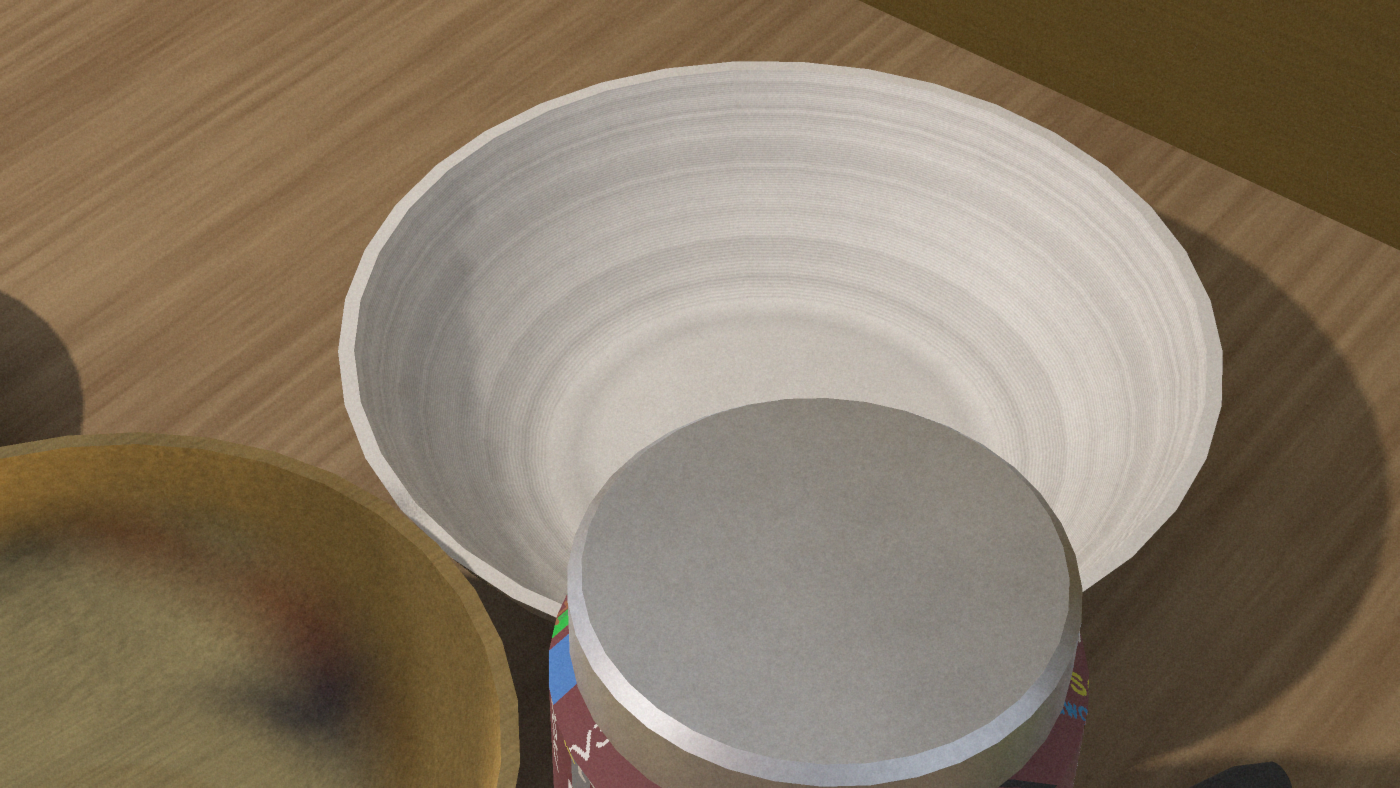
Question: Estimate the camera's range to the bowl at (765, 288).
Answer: about 21.0 in

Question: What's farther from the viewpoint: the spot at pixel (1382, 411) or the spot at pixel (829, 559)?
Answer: the spot at pixel (1382, 411)

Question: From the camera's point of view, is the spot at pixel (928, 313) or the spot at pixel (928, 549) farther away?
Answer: the spot at pixel (928, 313)

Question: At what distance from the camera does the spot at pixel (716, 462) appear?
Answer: about 14.0 in

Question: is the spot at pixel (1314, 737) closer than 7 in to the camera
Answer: no

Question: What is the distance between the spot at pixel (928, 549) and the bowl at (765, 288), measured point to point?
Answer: about 7.7 in

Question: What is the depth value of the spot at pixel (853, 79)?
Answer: about 21.0 in

